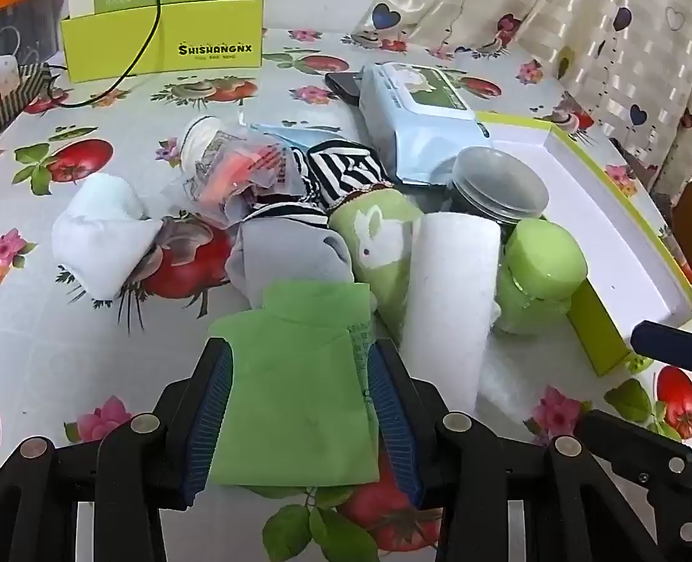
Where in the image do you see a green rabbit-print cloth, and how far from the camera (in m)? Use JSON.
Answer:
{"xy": [381, 238], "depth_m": 0.219}

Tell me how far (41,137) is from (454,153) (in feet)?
1.313

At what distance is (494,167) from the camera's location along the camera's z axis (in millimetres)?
245

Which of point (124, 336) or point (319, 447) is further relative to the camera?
point (124, 336)

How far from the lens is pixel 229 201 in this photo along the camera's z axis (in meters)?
0.195

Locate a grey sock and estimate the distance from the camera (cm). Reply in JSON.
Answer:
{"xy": [286, 251], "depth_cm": 19.1}

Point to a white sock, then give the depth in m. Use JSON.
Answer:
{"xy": [104, 232], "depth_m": 0.183}

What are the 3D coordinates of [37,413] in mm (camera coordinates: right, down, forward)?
(-158, 75, 146)

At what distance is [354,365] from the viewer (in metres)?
0.177

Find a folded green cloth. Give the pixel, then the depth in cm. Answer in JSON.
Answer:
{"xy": [299, 389], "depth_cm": 17.5}

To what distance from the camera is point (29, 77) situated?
0.320 metres

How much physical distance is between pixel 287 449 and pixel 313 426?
0.016 metres

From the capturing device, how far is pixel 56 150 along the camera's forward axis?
27.7cm

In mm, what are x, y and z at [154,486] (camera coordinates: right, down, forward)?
(-37, 42, 63)

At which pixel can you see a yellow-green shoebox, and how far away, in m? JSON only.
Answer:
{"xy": [167, 31], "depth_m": 0.365}

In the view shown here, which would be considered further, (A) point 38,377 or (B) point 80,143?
(B) point 80,143

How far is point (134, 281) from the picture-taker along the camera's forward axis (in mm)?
210

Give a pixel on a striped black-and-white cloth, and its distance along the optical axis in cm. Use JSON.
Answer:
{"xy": [343, 169], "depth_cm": 24.5}

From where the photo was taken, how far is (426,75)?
0.316 m

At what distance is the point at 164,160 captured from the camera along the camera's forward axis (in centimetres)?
28.7

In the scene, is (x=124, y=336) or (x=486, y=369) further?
(x=486, y=369)

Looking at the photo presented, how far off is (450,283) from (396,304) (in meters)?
0.038
